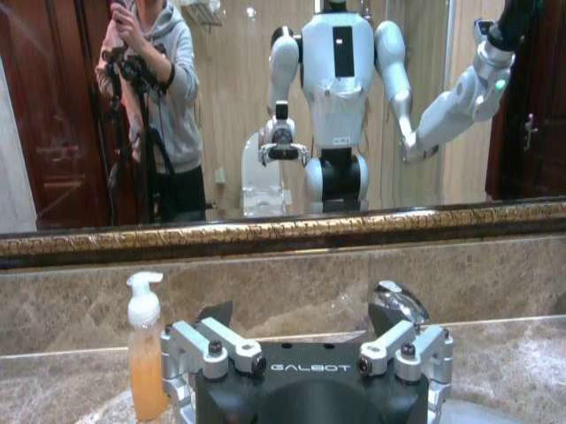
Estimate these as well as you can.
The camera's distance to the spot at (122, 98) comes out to 135 cm.
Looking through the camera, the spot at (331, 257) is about 46 cm away.
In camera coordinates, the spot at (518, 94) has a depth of 128 cm.
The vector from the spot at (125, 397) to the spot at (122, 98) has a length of 124 cm.
